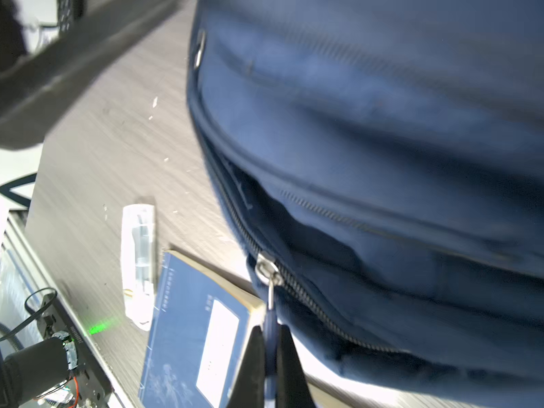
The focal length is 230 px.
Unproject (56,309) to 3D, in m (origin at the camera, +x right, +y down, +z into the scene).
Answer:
(-0.349, 0.159, 0.366)

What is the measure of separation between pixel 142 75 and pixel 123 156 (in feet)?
0.323

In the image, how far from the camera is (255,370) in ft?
0.227

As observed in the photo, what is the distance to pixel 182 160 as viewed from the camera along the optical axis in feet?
0.842

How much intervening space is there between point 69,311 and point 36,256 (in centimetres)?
14.1

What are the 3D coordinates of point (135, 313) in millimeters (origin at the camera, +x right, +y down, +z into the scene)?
(-163, 122, 271)

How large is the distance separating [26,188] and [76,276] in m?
0.265

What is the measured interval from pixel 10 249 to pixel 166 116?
0.489 m

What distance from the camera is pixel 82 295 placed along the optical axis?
0.352 meters

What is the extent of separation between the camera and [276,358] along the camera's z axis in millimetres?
74

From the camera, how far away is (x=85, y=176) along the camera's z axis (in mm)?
344

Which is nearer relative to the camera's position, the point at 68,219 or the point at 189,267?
the point at 189,267

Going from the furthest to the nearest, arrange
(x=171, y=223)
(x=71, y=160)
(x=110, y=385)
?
(x=71, y=160), (x=110, y=385), (x=171, y=223)

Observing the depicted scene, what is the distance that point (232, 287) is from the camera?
0.719ft

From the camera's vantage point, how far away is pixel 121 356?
12.17 inches

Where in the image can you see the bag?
(418,141)

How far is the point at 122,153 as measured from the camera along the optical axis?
0.996 ft

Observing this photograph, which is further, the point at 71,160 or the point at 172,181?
the point at 71,160
